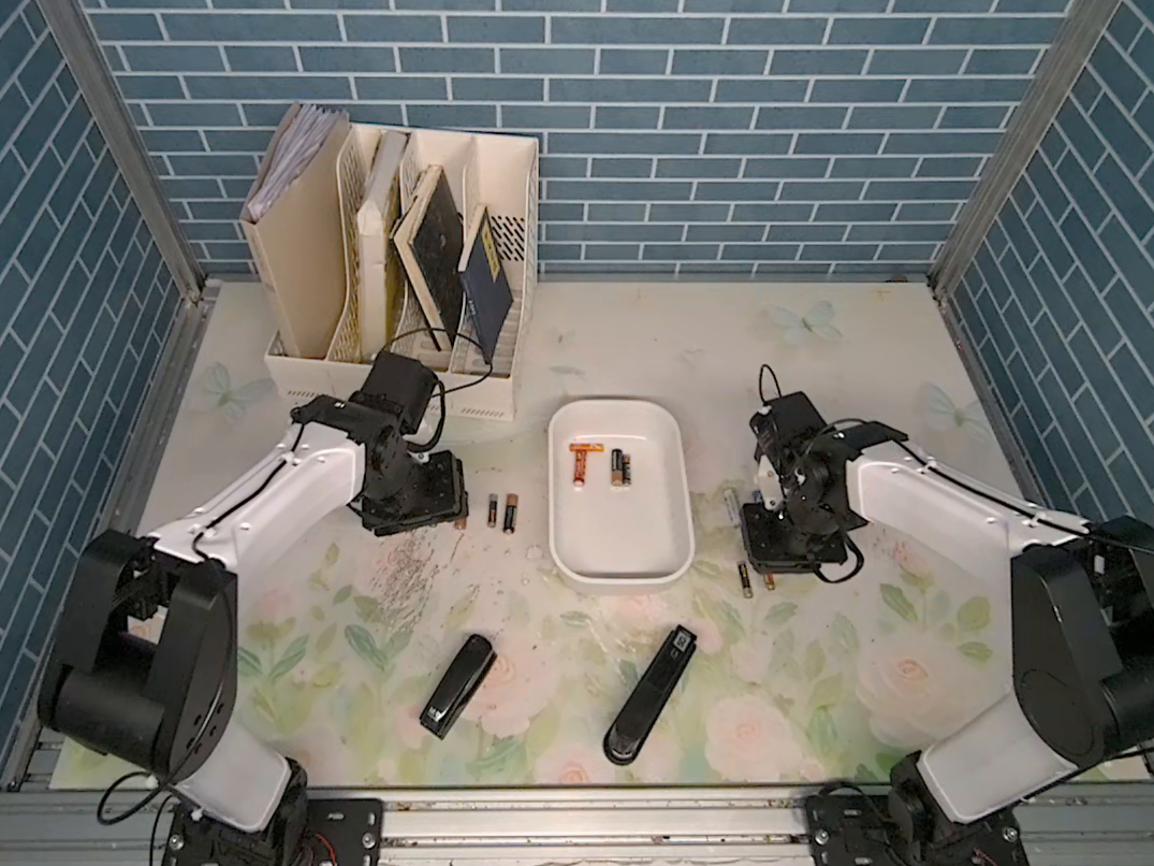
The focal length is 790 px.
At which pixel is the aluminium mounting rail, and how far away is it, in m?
(495, 849), 0.764 m
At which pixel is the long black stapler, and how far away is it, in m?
(636, 715), 0.788 m
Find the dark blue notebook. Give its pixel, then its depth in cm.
(482, 288), 103.5 cm
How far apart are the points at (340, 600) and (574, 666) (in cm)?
27.7
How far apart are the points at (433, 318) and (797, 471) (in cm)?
55.6
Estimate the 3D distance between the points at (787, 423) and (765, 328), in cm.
44.9
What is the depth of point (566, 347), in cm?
114.8
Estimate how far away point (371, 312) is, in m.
1.040
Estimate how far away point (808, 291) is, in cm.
122.7
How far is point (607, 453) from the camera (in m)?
1.033
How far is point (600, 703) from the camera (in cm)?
83.9
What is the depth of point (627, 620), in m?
0.894
